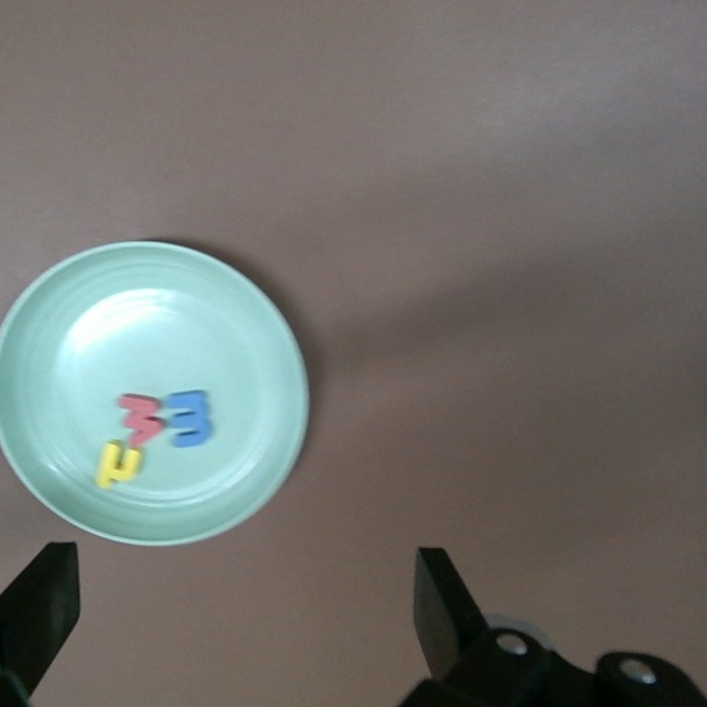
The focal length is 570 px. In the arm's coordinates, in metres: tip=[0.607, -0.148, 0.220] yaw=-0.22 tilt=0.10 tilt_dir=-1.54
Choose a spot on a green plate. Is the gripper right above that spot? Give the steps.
Green plate: at (156, 323)
Where the gripper would land: (260, 394)
Offset right in the picture: about -0.066 m
Offset up in the picture: about 0.049 m
Picture right, in the arm's axes = (cos(yaw), sin(yaw)) = (cos(-0.22), sin(-0.22)) = (0.976, -0.218)
Picture up, in the arm's axes = (-sin(yaw), cos(yaw)) = (0.218, 0.976)
Move = offset right * picture right + offset up * picture up = -0.066 * (0.976, -0.218) + 0.049 * (0.218, 0.976) = (-0.054, 0.062) m
New position = tip + move = (0.607, -0.148) + (-0.054, 0.062) = (0.553, -0.086) m
Length of the move = sqrt((-0.054)^2 + 0.062^2) = 0.082 m
Lined up (within 0.02 m)? 0.082 >= 0.02, so no
